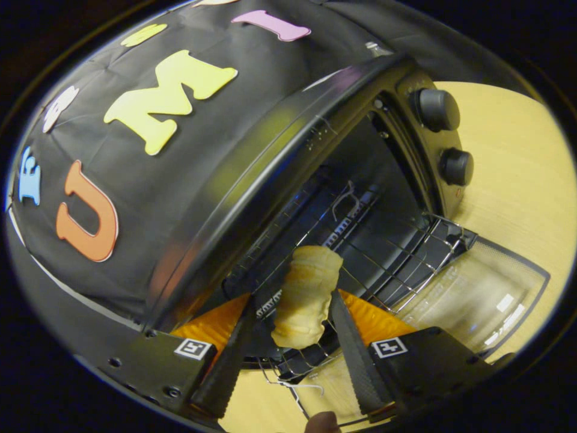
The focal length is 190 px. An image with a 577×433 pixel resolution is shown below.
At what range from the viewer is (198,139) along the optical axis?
1.400 ft

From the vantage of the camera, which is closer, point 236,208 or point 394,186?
point 236,208

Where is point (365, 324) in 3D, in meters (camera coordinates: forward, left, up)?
(0.089, -0.044, -0.072)

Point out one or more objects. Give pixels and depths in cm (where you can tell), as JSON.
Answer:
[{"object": "toaster oven", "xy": [265, 180], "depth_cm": 6.6}, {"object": "oven door", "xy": [475, 294]}, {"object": "light wood tabletop", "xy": [512, 180]}, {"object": "wire rack", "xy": [374, 264]}]

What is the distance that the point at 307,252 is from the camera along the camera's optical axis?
0.495ft

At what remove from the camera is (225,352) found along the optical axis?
0.217 feet

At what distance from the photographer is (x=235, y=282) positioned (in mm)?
283

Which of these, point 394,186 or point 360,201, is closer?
point 394,186

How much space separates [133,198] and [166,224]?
0.454ft

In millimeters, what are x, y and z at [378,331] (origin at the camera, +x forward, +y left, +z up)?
(78, -49, -72)

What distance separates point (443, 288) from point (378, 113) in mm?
179

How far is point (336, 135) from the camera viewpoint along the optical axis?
70 millimetres

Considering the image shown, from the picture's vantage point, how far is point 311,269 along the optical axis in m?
0.14

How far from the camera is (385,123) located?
0.267 feet

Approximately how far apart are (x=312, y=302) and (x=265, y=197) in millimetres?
107

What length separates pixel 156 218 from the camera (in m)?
0.43

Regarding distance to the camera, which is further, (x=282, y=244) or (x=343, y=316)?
(x=282, y=244)

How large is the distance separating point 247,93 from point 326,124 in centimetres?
52.0
